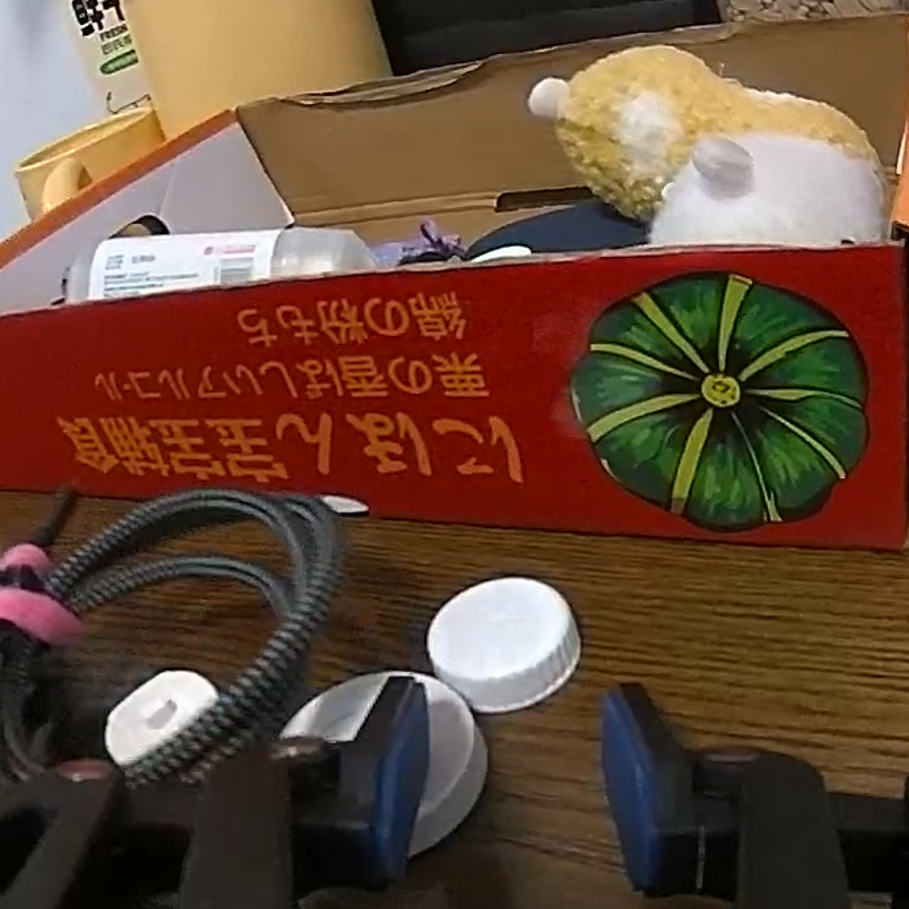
After rotating the photo 90 degrees counterclockwise, is the round white cap at column 503, row 643 lower or higher than the soft plush toy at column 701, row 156?
[A] lower [B] higher
A
Would a line sliding down from the top of the photo reach the soft plush toy before the round white cap at column 503, row 643?
[A] no [B] yes
B
If a curtain were drawn across the photo starting from the right edge, would the soft plush toy be hidden before the centre is?
[A] no [B] yes
B
